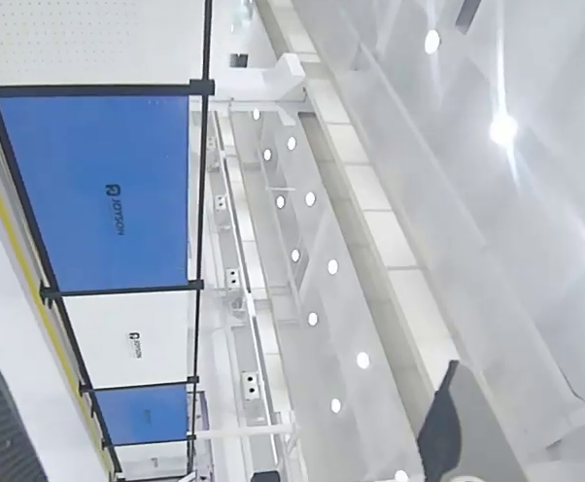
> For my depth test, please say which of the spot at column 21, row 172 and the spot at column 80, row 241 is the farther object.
the spot at column 80, row 241
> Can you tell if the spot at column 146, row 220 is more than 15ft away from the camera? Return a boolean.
false
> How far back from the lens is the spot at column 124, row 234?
roughly 9.3ft
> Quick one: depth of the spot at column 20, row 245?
roughly 8.4ft
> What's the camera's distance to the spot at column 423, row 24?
roughly 19.7ft
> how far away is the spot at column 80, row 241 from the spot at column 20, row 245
roughly 1.2ft
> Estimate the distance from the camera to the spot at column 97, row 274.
roughly 9.7ft
